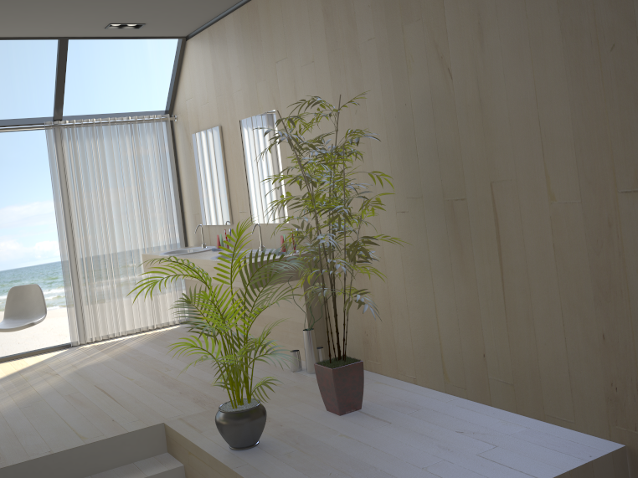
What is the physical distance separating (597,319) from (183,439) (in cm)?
222

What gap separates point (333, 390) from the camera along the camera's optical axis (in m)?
4.06

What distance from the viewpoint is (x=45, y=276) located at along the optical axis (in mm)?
16474

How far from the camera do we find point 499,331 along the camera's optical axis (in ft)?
12.5

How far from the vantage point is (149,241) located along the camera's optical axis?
724 cm

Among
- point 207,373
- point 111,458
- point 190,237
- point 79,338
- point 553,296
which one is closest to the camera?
point 553,296

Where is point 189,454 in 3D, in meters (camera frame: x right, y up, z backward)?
(-0.68, -1.14, -4.02)

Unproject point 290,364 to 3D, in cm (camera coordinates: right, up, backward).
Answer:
(-21, -89, -535)

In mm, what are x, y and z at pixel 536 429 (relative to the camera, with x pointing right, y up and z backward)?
(1018, -886, -3549)

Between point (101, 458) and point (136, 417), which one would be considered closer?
point (101, 458)

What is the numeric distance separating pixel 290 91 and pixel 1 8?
7.02ft

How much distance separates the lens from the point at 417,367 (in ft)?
14.6

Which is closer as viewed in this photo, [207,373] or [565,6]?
[565,6]

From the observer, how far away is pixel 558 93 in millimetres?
3240

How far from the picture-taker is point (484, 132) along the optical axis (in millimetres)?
3670

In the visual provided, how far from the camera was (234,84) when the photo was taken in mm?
6085

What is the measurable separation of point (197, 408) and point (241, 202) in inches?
85.4

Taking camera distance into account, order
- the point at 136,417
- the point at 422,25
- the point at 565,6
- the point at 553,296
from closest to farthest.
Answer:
the point at 565,6
the point at 553,296
the point at 422,25
the point at 136,417

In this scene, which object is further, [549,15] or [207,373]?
[207,373]

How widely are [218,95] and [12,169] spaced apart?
447 inches

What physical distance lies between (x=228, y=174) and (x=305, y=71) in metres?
1.64

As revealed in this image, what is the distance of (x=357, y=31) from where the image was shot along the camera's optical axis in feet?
14.6

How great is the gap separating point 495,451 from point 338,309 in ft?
6.44
